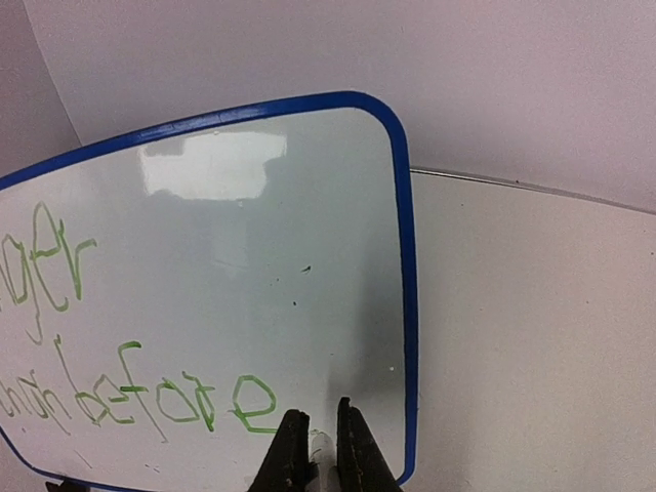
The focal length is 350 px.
Q1. Distance of the spot at pixel column 374, row 247 from the lens in cm? Reply in plain English.
A1. Close to 13.4 cm.

Q2. If I'm looking through this camera, how far away is the spot at pixel column 223, row 158 in cm? Reply in plain English.
A2. 12.3 cm from the camera.

Q3. Looking at this photo, what's the depth of the spot at pixel column 193, row 357 in cm? Reply in plain English.
A3. The camera is 14.7 cm from the spot at pixel column 193, row 357.

Q4. Figure out whether the spot at pixel column 333, row 210 or the spot at pixel column 576, row 321 is nearer the camera. Reply in plain English.
A4. That would be the spot at pixel column 333, row 210.

Q5. Looking at this photo, is the spot at pixel column 377, row 17 or the spot at pixel column 349, row 383 farther from where the picture was taken? Reply in plain English.
A5. Looks like the spot at pixel column 377, row 17.

